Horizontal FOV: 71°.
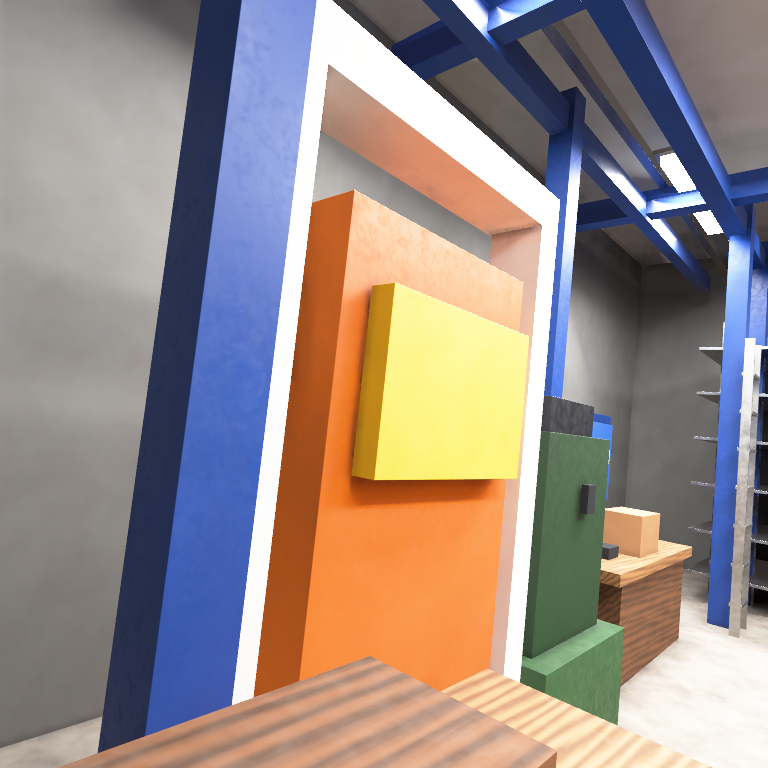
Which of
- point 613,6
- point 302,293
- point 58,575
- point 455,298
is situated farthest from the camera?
point 613,6

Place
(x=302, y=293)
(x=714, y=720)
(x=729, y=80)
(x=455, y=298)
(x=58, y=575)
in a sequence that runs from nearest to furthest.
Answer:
(x=302, y=293)
(x=455, y=298)
(x=58, y=575)
(x=714, y=720)
(x=729, y=80)

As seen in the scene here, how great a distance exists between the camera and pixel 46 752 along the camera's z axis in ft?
7.649

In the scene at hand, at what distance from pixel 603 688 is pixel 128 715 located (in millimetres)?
2651

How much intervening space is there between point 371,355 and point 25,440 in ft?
5.809

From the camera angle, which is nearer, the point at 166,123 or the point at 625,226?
the point at 166,123

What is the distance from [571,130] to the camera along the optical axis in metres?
3.861

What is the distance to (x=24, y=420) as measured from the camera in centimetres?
235.9

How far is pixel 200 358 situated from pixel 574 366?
6.204 metres

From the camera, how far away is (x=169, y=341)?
109.5 centimetres

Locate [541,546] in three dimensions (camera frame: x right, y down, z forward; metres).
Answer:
(0.738, 0.762, 2.538)

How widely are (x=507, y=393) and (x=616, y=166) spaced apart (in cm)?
357.1

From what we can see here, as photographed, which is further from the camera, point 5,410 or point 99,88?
point 99,88

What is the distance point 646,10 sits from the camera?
296.6 cm

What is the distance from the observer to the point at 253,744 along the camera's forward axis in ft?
2.330

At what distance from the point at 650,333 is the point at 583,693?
670.1 cm

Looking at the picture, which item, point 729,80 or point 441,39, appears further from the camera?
point 729,80

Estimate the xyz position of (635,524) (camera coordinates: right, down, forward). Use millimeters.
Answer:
(1852, 1035, 3988)

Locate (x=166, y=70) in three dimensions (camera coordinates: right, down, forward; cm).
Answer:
(-111.7, -160.9, 277.9)

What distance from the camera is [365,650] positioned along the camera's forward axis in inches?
63.35

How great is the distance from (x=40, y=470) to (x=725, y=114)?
5.503 meters

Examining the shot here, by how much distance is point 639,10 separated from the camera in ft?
9.460

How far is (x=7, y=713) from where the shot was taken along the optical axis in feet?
7.688
